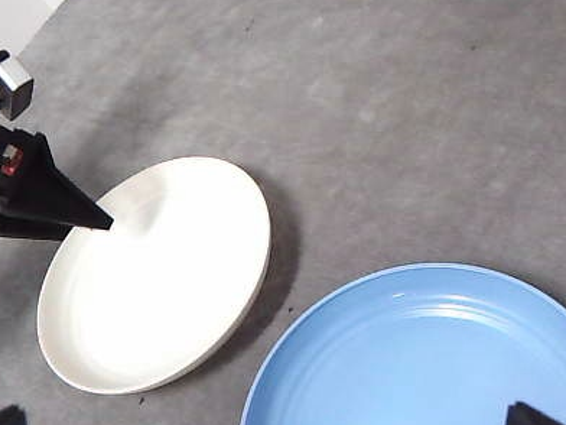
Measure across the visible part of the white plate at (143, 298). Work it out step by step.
Physical span ~ 19.5 cm
Opposite edges: (63, 378), (247, 176)
Span in pixels = sqrt((247 - 63)**2 + (378 - 176)**2) = 273 px
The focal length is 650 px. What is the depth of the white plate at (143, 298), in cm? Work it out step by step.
Distance from the camera = focal length * physical span / span in pixels = 650 * 19.5 / 273 = 46.4 cm
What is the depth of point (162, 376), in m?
0.421
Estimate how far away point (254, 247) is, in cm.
45.3
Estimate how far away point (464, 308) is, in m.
0.367
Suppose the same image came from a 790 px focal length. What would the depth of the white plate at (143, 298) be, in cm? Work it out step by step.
Distance from the camera = focal length * physical span / span in pixels = 790 * 19.5 / 273 = 56.4 cm
